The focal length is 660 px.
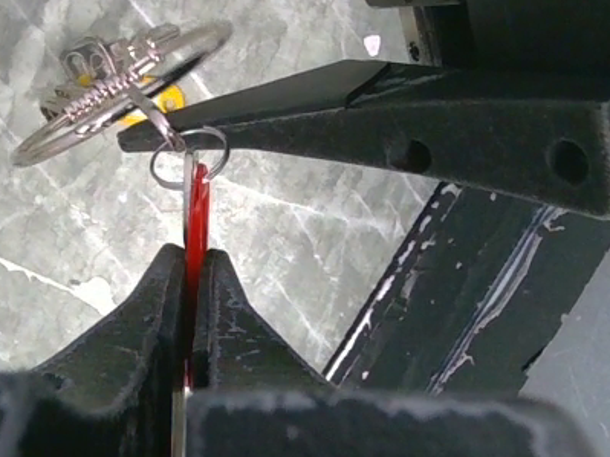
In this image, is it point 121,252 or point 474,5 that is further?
point 121,252

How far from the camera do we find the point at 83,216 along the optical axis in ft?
0.954

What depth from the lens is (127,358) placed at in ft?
0.277

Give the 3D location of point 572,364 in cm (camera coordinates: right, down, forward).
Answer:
(15.7, 8.0, 41.8)

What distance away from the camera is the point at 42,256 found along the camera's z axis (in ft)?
0.949

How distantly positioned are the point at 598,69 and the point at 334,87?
5.5cm

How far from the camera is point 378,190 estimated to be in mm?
341

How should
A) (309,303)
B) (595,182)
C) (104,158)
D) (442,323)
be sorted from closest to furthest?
(595,182), (104,158), (309,303), (442,323)

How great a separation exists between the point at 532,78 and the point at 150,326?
0.082 metres

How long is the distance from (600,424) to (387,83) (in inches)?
14.60

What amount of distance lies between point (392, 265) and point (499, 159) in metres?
0.232

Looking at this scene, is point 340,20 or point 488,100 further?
point 340,20

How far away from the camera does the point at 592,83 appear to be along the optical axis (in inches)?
4.49

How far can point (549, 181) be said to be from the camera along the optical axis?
0.395 ft

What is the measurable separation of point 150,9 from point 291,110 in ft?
0.514

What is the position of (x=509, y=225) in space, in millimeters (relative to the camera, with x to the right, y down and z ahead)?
(109, -3, 374)

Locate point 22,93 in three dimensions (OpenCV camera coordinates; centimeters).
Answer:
(-12.0, -5.7, 26.6)

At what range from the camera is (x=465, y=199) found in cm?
36.0

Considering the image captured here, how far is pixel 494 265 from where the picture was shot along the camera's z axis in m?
0.377

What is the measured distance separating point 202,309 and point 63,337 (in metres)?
0.226

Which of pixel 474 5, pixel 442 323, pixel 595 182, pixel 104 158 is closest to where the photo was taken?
pixel 595 182

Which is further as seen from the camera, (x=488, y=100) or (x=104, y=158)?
(x=104, y=158)

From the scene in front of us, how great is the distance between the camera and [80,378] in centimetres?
7.6
